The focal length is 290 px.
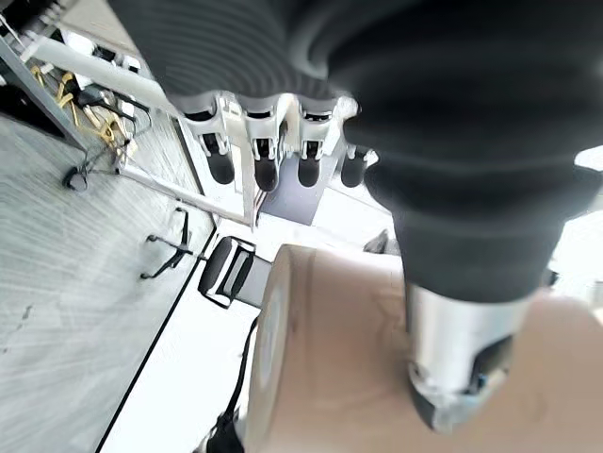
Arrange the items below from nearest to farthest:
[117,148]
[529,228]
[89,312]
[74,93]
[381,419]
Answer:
[529,228] < [381,419] < [74,93] < [117,148] < [89,312]

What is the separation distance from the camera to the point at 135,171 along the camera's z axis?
1.354 m

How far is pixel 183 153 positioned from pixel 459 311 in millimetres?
2107

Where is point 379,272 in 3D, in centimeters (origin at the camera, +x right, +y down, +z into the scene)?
(2.3, 0.9, 9.3)

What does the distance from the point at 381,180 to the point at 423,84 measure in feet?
0.066

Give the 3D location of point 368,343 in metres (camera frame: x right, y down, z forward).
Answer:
(0.017, 0.028, 0.083)

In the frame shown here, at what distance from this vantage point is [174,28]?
63 mm

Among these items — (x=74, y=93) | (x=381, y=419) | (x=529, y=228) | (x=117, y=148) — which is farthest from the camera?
(x=117, y=148)

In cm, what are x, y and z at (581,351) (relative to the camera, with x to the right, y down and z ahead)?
(8.4, 3.3, 8.9)

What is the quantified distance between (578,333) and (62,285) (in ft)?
5.620

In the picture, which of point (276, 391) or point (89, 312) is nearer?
point (276, 391)

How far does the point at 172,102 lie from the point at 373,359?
106 millimetres

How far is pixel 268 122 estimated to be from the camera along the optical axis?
14.9cm

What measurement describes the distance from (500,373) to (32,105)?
0.413 meters

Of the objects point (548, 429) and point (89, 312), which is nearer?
point (548, 429)

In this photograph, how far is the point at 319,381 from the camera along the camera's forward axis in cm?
7.9

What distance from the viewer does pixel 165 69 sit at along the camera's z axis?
3.11 inches

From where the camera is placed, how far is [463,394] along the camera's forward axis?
0.234 ft

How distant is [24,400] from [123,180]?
114.2 cm

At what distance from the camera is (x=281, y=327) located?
88mm

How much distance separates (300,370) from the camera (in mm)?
79

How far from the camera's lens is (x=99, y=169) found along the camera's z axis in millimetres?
1244
